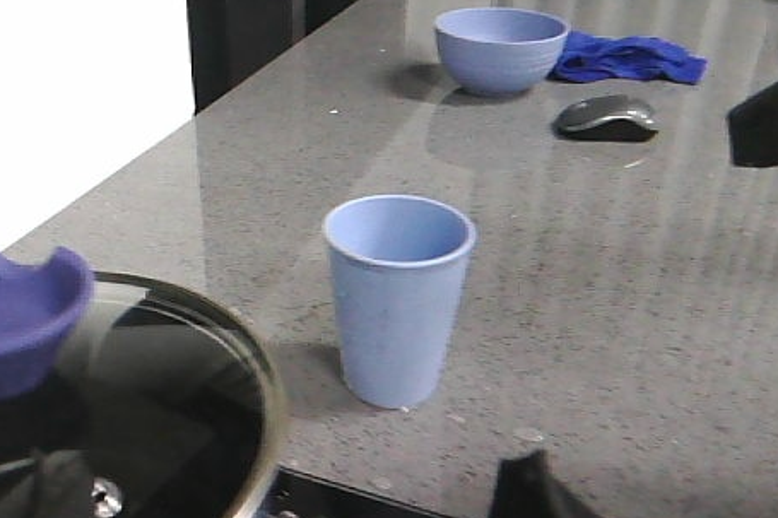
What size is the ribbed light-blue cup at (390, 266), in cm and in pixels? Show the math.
Physical span: about 12.2 cm
Edges: (357, 393), (410, 195)
Apparent span = sqrt((410 - 357)^2 + (393 - 195)^2) = 205 px
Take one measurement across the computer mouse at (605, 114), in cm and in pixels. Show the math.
Physical span: about 4.5 cm
Edges: (605, 96), (605, 141)
Apparent span = 141 - 96 = 45 px
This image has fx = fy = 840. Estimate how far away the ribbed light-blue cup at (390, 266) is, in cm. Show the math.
Depth = focal length * physical span / apparent span = 840 * 12.2 / 205 = 50.0 cm
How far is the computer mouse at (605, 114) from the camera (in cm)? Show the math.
Depth = focal length * physical span / apparent span = 840 * 4.5 / 45 = 84.0 cm
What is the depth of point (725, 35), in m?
1.16
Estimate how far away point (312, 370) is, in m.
0.52
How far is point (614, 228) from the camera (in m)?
0.68
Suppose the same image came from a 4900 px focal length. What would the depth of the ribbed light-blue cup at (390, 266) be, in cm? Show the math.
Depth = focal length * physical span / apparent span = 4900 * 12.2 / 205 = 291.6 cm
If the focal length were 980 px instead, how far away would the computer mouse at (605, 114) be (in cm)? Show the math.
Depth = focal length * physical span / apparent span = 980 * 4.5 / 45 = 98.0 cm
